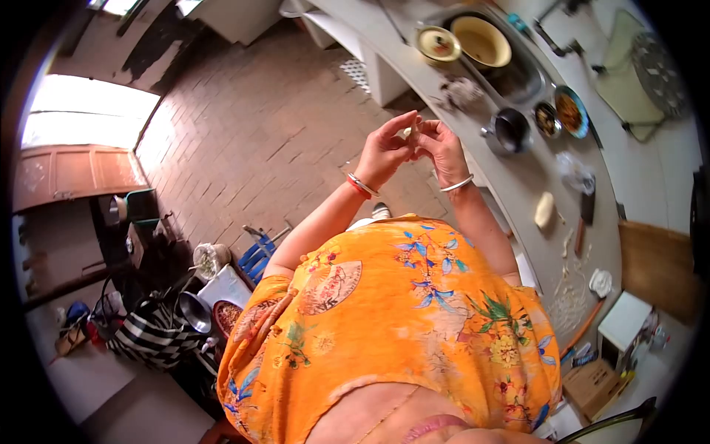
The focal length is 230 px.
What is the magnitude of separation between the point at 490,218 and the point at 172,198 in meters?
2.418

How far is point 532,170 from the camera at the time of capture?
54.1cm

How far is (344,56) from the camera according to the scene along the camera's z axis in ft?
3.994

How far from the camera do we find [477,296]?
217 mm

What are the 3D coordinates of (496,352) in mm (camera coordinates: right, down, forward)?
(133, 128, 169)

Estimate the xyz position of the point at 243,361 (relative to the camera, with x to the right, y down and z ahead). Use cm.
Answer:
(-12.2, 14.2, 17.9)

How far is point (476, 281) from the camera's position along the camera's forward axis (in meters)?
0.230

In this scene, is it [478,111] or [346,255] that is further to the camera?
[478,111]

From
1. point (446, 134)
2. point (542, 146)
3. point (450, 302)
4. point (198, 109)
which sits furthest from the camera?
point (198, 109)

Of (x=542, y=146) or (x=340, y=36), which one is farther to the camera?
(x=340, y=36)

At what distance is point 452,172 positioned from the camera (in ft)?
1.085

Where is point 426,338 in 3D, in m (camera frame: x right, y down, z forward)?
(0.060, 0.108, 0.189)

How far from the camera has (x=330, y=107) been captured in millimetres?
1314

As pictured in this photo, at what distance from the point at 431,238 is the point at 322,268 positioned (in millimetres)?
141

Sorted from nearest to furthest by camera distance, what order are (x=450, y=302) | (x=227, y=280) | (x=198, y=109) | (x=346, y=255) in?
(x=450, y=302)
(x=346, y=255)
(x=227, y=280)
(x=198, y=109)

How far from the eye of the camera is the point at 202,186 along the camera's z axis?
5.068ft

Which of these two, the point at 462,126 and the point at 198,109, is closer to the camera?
the point at 462,126

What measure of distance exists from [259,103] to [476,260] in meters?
1.695

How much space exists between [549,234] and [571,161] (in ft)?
0.847

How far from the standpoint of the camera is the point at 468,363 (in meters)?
0.160

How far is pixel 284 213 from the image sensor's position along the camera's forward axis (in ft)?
4.809

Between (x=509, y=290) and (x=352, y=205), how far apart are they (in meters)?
0.259

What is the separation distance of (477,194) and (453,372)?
0.916 feet
